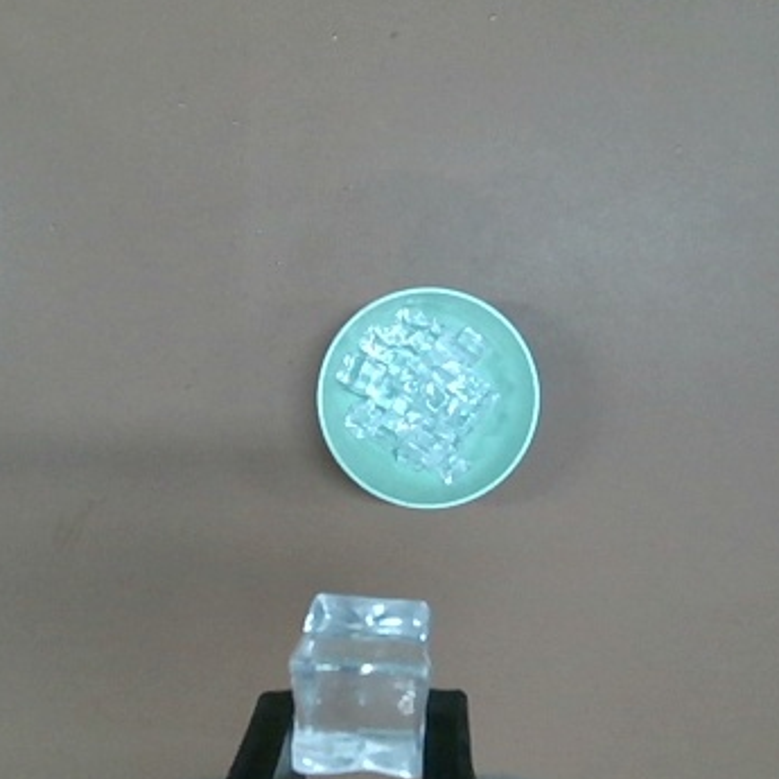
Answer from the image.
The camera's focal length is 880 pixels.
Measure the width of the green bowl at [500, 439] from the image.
13.6 centimetres.
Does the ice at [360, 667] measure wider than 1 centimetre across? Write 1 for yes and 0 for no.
1
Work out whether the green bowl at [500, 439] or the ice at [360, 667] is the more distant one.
The green bowl.
